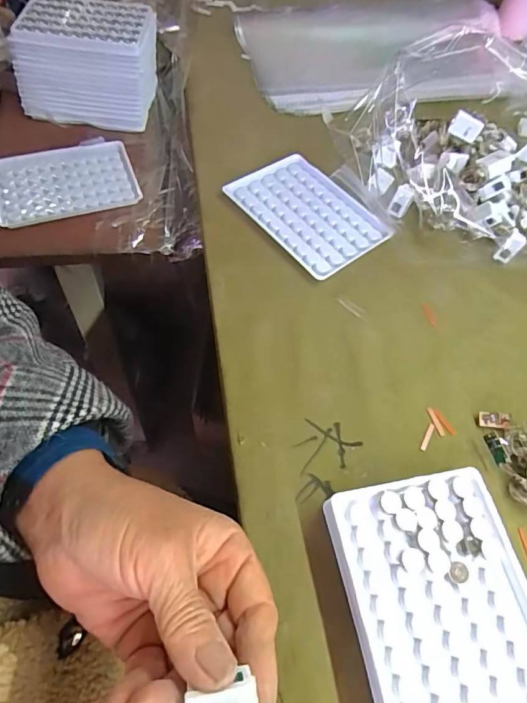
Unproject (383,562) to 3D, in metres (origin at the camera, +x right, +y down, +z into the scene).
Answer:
(0.066, 0.115, 0.258)

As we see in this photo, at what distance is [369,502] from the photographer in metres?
0.271

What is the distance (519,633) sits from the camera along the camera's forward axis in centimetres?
24.5

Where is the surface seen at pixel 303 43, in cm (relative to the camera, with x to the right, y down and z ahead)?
(5.0, -37.5, 56.1)

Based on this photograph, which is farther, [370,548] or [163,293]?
[163,293]

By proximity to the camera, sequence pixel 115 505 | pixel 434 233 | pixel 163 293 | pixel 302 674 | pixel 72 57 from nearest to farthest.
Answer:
pixel 115 505 → pixel 302 674 → pixel 434 233 → pixel 72 57 → pixel 163 293

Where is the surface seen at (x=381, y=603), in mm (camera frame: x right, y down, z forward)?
(61, 131, 246)

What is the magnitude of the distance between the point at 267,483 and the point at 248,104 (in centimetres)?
39.2

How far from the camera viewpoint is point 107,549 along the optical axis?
206mm

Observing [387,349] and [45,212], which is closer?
[387,349]

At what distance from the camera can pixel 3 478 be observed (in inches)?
9.47

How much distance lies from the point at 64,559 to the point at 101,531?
0.081 ft

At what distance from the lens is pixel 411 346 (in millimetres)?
359

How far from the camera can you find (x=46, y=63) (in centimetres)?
46.9

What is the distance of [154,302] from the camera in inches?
41.05

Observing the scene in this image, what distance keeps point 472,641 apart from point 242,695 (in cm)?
13.2

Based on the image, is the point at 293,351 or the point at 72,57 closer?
the point at 293,351

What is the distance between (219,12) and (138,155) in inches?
10.47

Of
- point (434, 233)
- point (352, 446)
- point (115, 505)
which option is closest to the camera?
point (115, 505)

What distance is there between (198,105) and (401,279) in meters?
0.287

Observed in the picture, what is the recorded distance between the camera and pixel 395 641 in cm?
23.8

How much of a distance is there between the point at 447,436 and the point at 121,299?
2.833 feet

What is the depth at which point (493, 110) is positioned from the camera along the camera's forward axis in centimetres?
51.6
